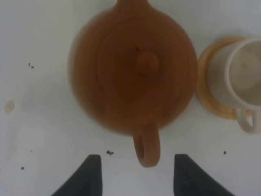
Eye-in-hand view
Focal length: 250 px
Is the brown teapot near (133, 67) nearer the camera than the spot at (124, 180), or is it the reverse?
the brown teapot near (133, 67)
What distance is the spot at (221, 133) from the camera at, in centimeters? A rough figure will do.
22 centimeters
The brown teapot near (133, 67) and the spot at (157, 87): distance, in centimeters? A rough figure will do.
2 centimeters
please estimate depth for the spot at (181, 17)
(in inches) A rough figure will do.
9 inches
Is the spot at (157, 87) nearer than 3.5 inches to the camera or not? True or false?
false
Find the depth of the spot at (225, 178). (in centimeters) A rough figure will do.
22 centimeters
